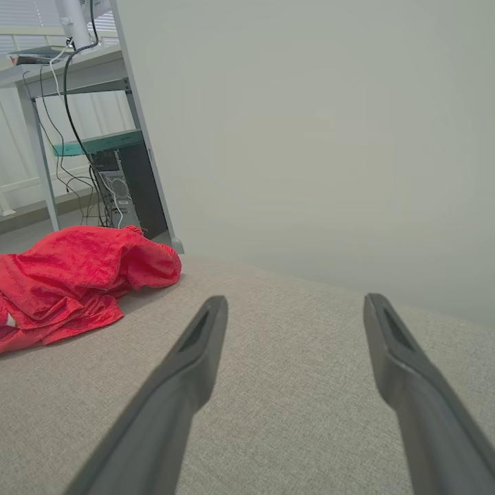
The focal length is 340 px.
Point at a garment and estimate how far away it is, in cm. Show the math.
Position in the image: (64, 289)
Endpoints: (19, 254), (47, 343)
Size in pixels = √((47 - 19)² + (343 - 254)²) = 93 px
True size ≈ 11.1 cm
Depth = focal length · true size / size in pixels = 340 · 11.1 / 93 = 40.6 cm
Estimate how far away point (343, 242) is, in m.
0.73
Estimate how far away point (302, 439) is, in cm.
24.9
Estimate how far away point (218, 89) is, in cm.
74.5
